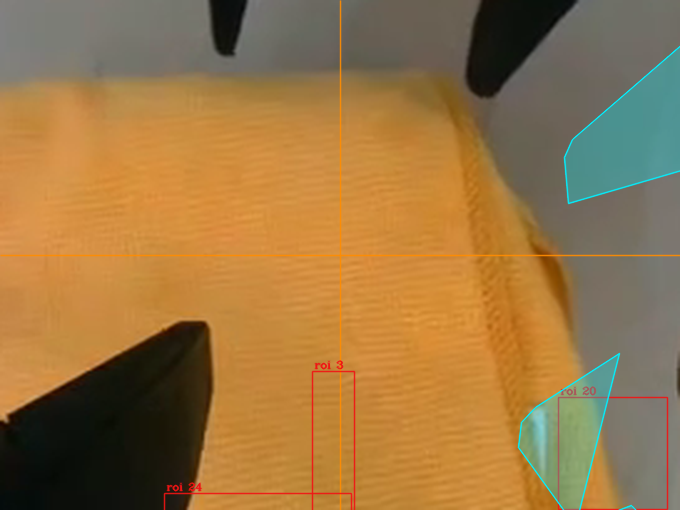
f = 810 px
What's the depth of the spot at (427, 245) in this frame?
The spot at (427, 245) sits about 19.5cm away.
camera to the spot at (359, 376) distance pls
18.9cm, roughly.
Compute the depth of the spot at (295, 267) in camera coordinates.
19.3cm from the camera.
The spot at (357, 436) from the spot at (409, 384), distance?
Approximately 1.7cm.
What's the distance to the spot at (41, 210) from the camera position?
That's 19.1cm.
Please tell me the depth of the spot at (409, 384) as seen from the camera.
Maybe 19.0cm.
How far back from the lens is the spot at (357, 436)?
The depth is 18.5cm.
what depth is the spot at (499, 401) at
I'd estimate 19.2cm.
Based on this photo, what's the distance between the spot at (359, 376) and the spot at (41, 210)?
~8.4cm
